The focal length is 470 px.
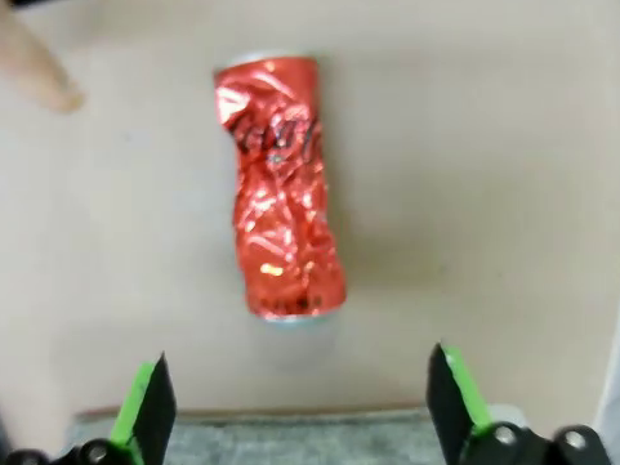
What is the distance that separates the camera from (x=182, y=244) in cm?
26.6

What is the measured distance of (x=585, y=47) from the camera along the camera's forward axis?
9.11 inches

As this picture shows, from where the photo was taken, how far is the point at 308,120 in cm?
20.3

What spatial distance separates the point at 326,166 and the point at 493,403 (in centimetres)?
18.2

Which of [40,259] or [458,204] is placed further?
[40,259]

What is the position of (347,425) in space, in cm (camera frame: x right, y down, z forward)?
(2.4, 11.5, 26.5)

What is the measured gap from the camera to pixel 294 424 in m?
0.272

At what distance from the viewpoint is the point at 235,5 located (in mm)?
240

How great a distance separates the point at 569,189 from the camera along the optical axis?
0.809 feet

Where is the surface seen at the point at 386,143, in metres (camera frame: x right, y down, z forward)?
(0.041, -0.048, 0.250)

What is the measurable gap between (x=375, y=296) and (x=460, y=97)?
4.79 inches

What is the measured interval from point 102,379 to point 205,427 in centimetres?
8.0

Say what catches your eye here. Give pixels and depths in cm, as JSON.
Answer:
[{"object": "red can", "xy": [279, 206], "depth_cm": 21.5}]

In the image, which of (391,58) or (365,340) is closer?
(391,58)

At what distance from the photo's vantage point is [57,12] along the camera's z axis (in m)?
0.243

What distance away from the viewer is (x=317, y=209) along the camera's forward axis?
217mm

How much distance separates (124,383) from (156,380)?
0.619ft
